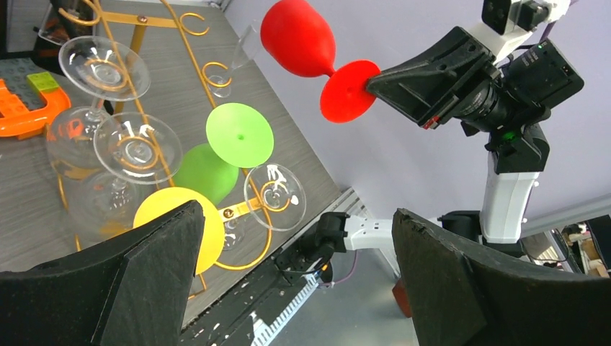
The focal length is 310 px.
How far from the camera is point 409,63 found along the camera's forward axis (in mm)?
337

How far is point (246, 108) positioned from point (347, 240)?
0.401 meters

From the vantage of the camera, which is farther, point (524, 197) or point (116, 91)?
point (524, 197)

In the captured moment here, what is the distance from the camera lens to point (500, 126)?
0.402 m

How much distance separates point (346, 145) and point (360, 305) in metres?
0.453

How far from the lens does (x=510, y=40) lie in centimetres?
31.2

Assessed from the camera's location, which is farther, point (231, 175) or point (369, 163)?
point (369, 163)

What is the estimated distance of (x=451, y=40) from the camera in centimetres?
33.2

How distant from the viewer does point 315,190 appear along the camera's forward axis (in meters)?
0.894

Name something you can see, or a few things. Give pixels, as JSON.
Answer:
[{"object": "gold wire wine glass rack", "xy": [155, 20]}, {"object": "red plastic wine glass", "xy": [299, 37]}]

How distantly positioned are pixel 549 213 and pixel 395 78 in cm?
63.5

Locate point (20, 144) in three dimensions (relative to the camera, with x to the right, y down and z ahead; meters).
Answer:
(-0.453, -0.046, 0.490)

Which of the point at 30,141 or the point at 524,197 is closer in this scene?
the point at 524,197

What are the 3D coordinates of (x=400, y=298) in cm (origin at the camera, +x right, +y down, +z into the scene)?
(27.4, 36.0, 89.7)

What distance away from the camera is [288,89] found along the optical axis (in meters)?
0.971

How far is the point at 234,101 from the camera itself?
2.758 ft

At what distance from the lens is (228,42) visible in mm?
933

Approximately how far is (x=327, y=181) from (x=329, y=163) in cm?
9.0
